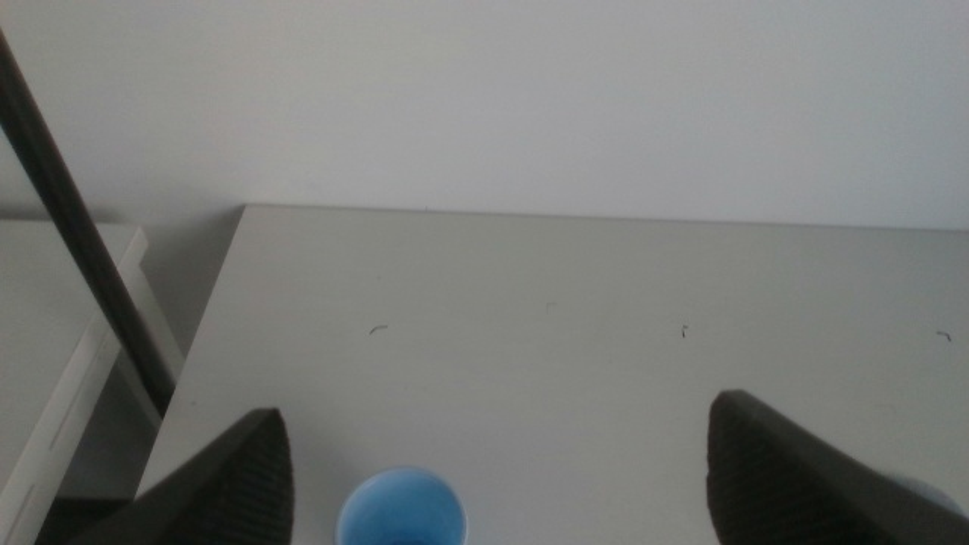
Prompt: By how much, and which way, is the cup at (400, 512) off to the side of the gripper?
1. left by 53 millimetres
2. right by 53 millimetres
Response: 1. left by 53 millimetres

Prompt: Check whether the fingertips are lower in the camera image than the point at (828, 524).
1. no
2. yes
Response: 1. no

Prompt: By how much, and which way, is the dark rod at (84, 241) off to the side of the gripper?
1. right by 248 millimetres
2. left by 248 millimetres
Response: 2. left by 248 millimetres

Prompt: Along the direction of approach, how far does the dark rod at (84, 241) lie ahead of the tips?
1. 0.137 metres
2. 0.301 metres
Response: 2. 0.301 metres

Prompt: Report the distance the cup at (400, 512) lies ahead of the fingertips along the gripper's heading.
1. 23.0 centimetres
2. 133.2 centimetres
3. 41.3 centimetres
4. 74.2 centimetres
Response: 1. 23.0 centimetres

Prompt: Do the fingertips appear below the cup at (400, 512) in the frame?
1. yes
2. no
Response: 2. no

